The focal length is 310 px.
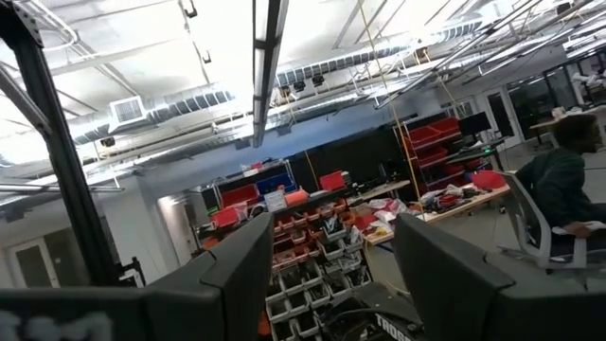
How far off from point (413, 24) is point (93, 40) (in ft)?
13.096

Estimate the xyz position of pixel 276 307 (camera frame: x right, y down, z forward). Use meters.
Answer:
(-0.205, 0.977, 2.201)

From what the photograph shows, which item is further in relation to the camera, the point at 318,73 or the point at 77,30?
the point at 318,73

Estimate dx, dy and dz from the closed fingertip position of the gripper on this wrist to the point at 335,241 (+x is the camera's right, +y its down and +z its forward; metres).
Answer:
(0.220, 0.485, 2.132)

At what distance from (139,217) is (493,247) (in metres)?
5.072

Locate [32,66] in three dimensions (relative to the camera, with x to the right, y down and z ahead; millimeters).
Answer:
(-515, -200, 572)

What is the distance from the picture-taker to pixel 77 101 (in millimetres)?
3472

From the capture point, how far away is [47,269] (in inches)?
176.36

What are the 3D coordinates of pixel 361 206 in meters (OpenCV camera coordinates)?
(0.525, 0.309, 2.813)

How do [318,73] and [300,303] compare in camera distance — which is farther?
[318,73]

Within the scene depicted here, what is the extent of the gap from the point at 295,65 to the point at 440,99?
9.427ft

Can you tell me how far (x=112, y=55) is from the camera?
9.085 ft

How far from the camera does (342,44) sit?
14.010 ft

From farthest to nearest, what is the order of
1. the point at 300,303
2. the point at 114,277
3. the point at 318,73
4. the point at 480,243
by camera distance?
1. the point at 318,73
2. the point at 480,243
3. the point at 300,303
4. the point at 114,277

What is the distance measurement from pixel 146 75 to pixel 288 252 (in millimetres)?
2604

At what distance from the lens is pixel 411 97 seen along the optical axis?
17.993ft

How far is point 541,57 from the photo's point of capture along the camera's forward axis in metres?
5.205

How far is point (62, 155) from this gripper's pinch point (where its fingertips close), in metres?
0.669

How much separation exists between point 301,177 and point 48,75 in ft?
13.966

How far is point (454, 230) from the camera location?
147.29 inches

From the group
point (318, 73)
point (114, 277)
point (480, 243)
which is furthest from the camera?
point (318, 73)

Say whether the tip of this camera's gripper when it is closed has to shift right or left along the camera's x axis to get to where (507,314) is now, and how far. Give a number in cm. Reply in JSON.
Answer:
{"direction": "right", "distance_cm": 2.6}

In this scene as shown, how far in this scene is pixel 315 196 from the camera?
2284mm

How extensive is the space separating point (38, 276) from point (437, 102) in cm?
697.0

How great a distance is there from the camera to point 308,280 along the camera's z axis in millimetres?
2217

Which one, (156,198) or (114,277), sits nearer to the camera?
(114,277)

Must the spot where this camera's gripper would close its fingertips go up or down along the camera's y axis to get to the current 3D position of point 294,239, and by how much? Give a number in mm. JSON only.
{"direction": "down", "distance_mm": 472}
